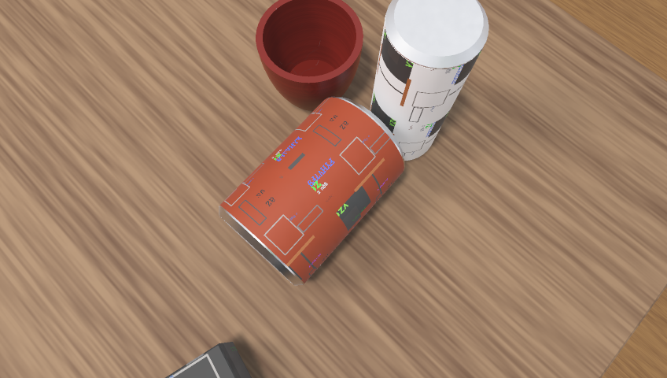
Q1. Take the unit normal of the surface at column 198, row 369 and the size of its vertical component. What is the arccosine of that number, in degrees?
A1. 0

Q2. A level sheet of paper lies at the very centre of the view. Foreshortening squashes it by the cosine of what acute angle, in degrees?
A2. 18

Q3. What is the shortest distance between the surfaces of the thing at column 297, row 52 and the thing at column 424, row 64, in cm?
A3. 1.8

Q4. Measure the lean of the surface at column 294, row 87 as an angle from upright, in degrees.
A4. 2

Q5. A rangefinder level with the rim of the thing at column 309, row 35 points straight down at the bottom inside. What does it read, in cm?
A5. 6.0

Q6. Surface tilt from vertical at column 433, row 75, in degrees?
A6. 0

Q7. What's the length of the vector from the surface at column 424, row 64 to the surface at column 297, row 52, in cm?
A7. 16.5

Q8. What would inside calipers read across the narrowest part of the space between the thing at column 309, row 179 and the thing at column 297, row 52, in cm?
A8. 0.6

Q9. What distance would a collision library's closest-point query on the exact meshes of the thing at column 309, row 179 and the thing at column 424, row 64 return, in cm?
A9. 0.7

